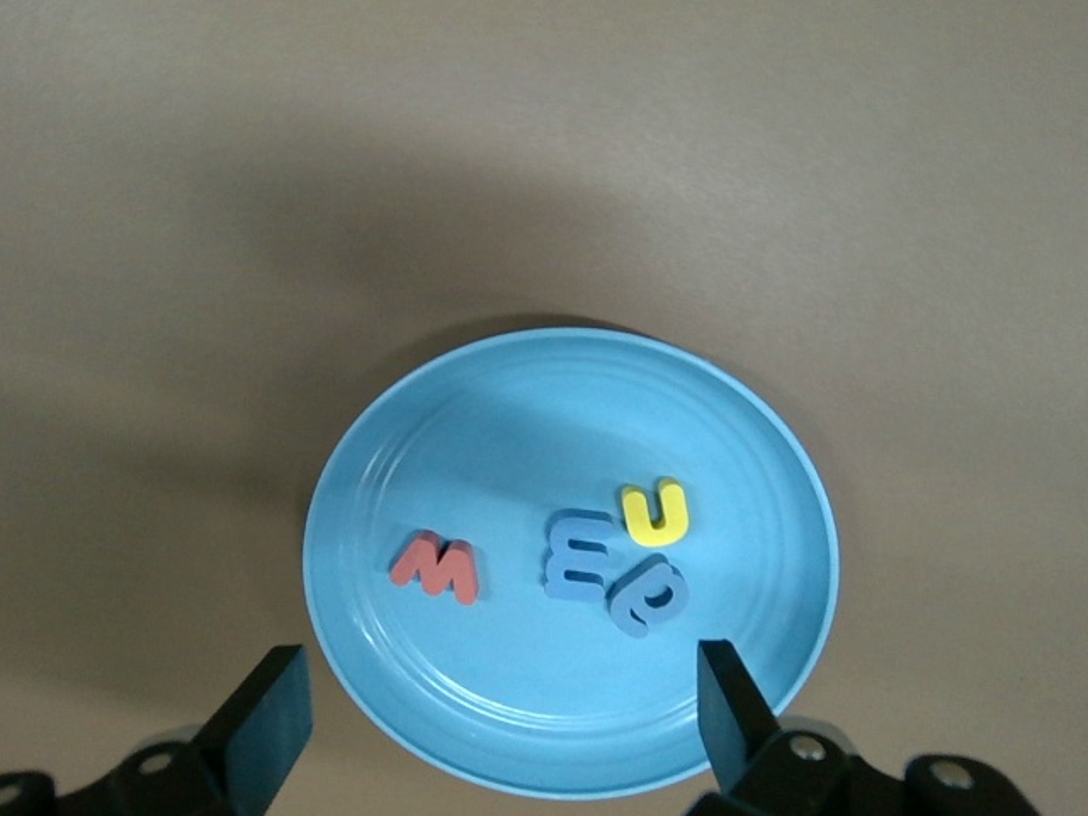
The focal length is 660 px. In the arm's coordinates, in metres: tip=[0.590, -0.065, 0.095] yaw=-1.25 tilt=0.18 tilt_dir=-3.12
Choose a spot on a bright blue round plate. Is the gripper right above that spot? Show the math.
Bright blue round plate: pixel (515, 689)
Going straight down, the gripper lands at: (529, 498)
Offset right in the picture ≈ -0.008 m
Offset up in the picture ≈ -0.087 m
Picture right, in the arm's axes = (cos(yaw), sin(yaw)) = (cos(-1.25), sin(-1.25)) = (0.315, -0.949)
Picture up, in the arm's axes = (-sin(yaw), cos(yaw)) = (0.949, 0.315)
Move = offset right × picture right + offset up × picture up = -0.008 × (0.315, -0.949) + (-0.087) × (0.949, 0.315) = (-0.085, -0.020) m
Target = tip + move = (0.590, -0.065) + (-0.085, -0.020) = (0.505, -0.085) m
Distance to move = √((-0.085)² + (-0.020)²) = 0.087 m
Lined up (within 0.02 m)? 0.087 ≥ 0.02, so no
